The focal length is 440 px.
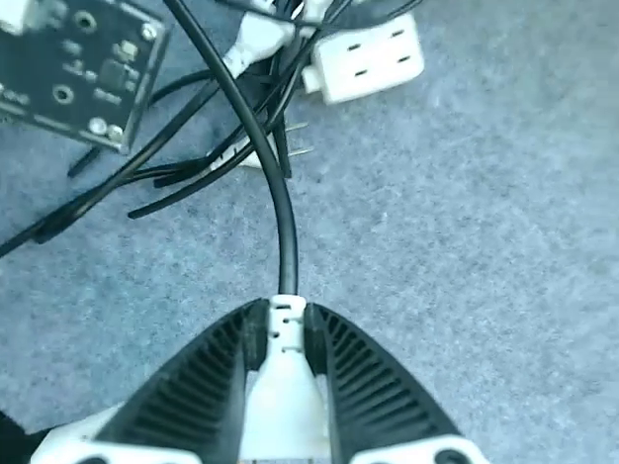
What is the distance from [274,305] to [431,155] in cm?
15.0

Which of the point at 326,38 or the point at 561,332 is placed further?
the point at 561,332

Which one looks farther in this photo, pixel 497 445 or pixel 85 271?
pixel 497 445

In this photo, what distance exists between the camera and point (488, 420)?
0.278 meters

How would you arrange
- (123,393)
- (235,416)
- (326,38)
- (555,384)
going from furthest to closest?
(555,384) > (123,393) > (326,38) > (235,416)

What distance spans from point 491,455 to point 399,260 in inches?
5.73

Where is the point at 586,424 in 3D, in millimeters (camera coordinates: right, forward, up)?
(182, 288, -127)

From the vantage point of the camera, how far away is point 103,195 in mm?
208

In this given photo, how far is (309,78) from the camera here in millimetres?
211

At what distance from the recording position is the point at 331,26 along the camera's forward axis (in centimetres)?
20.1

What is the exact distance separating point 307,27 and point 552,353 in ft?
0.781

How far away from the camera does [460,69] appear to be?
233 mm

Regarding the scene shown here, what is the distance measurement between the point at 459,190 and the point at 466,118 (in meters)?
0.039

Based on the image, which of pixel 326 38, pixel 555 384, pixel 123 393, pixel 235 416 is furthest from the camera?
pixel 555 384

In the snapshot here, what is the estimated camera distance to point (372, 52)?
0.206 m

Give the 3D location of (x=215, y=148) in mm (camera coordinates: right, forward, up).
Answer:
(-46, 218, 40)

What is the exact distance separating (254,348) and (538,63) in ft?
0.722

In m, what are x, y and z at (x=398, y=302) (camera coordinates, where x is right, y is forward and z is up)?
(0.052, 0.257, -0.041)

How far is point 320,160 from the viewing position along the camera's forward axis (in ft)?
0.766

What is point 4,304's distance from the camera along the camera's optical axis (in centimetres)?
22.8

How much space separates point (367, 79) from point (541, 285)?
16.2 centimetres

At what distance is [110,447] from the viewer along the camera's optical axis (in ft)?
0.246

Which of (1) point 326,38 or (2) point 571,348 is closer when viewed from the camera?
(1) point 326,38
